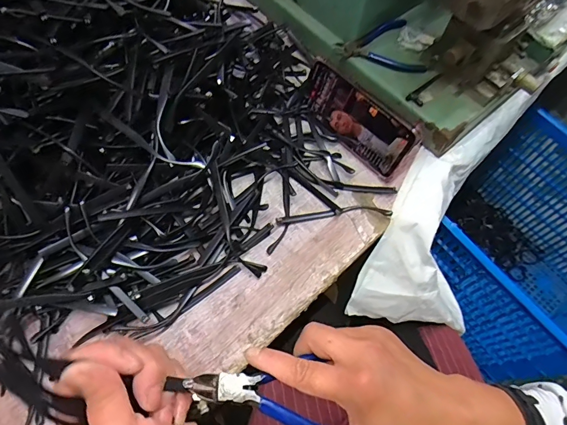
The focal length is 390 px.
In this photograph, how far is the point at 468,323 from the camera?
1017 millimetres

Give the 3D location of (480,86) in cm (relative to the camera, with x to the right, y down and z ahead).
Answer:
(25.3, -16.2, 49.9)

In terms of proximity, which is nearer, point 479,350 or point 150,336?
point 150,336

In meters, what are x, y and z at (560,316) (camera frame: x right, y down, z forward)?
(0.826, 0.310, 1.158)

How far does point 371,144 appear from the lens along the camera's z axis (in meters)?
0.485

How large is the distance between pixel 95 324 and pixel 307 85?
0.374 metres

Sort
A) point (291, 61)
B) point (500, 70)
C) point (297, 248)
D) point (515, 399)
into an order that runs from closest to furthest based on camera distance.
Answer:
point (515, 399), point (297, 248), point (500, 70), point (291, 61)

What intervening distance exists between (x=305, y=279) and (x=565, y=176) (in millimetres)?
1028

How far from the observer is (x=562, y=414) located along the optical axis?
27.2cm

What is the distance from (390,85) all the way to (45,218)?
0.437 meters

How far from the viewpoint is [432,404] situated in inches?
9.68

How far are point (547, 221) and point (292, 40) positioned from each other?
1065 mm

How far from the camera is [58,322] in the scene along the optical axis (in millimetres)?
392

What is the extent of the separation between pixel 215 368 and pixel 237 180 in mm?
219

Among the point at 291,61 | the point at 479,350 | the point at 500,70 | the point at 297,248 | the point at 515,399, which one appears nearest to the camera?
the point at 515,399

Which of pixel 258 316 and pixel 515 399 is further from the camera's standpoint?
pixel 258 316

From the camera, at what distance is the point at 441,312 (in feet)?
1.729

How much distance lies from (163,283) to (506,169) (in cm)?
120.1

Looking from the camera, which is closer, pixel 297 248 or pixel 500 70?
pixel 297 248

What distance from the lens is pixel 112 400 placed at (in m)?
0.201

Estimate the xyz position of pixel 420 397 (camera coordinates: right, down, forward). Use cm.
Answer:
(8.6, 11.7, 24.6)

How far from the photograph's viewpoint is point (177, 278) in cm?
41.0

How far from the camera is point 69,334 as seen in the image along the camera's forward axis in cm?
39.0
